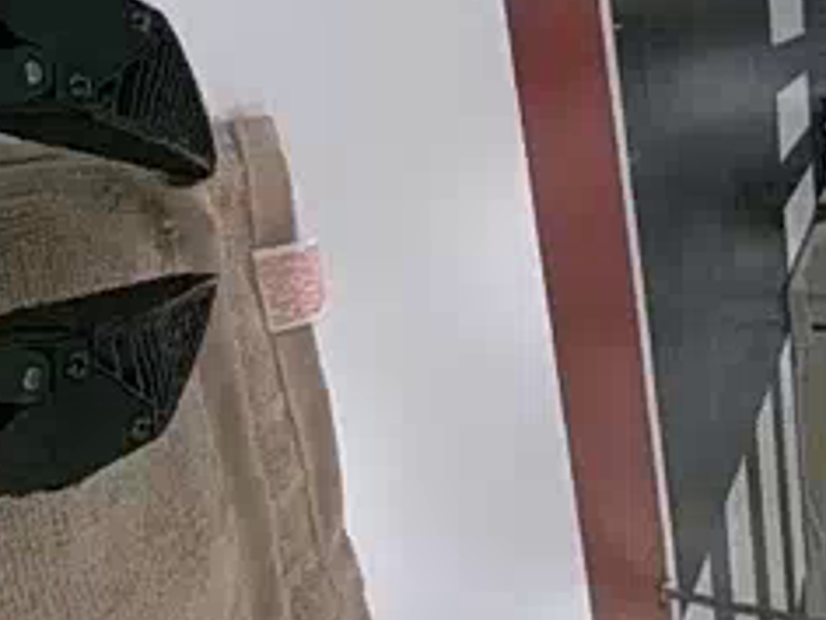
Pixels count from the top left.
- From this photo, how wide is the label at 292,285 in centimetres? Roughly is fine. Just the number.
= 2
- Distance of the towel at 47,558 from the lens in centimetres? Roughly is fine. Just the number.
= 18
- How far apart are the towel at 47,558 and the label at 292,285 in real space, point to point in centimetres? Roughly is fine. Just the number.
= 10
